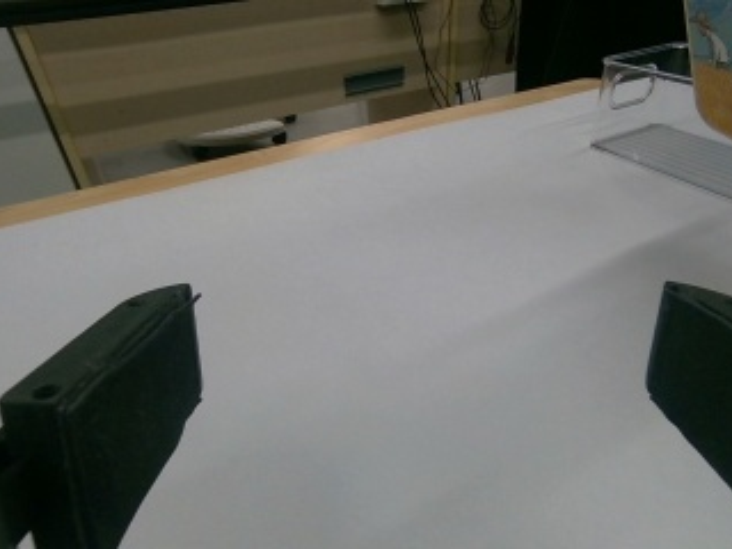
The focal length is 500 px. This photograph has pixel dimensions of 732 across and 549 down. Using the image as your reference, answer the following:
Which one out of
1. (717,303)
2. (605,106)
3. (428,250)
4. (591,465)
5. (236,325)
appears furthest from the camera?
(605,106)

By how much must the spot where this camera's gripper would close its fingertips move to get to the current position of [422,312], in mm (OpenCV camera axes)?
(19, 13, 151)

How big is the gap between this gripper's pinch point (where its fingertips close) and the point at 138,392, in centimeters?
6.1

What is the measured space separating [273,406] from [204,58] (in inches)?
51.84

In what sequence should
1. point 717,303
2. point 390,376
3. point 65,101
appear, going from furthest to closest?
point 65,101, point 390,376, point 717,303

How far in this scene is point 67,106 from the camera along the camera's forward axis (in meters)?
1.228

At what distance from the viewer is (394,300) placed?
0.897 feet

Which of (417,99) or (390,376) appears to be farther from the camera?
(417,99)

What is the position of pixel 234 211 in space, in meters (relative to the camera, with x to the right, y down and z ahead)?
(-0.099, -0.047, 0.374)

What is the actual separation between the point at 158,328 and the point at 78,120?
1.424m

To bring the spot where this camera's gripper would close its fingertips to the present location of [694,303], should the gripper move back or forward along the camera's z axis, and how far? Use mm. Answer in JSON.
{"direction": "back", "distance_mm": 31}

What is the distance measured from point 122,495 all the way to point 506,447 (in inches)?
6.24

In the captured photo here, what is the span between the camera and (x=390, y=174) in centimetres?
41.2

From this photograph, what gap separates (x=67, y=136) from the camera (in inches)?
49.44

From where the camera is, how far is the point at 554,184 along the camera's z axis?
380mm

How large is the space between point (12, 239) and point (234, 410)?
25.5 centimetres

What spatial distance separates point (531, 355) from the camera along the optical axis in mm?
234

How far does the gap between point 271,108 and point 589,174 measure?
1235 mm

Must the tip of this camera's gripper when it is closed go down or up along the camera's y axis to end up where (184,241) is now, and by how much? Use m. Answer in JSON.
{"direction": "up", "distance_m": 0.030}

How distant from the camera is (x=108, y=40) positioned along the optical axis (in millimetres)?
1191

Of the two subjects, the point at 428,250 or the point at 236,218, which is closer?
the point at 428,250

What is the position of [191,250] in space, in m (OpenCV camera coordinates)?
(-0.116, -0.016, 0.330)

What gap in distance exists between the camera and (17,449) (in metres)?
0.059

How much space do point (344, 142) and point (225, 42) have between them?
3.194 ft

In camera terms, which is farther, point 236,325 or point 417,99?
point 417,99

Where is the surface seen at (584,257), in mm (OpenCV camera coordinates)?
(131, -10, 297)

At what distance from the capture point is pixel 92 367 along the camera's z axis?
2.57 inches
